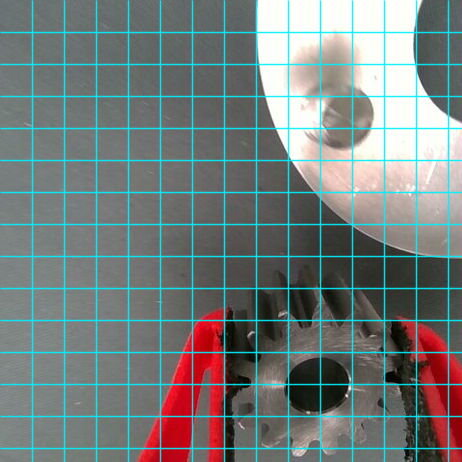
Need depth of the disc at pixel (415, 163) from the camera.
11.6 cm
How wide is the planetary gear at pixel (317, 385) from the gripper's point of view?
3.7 cm
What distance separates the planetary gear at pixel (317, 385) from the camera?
9.1 cm
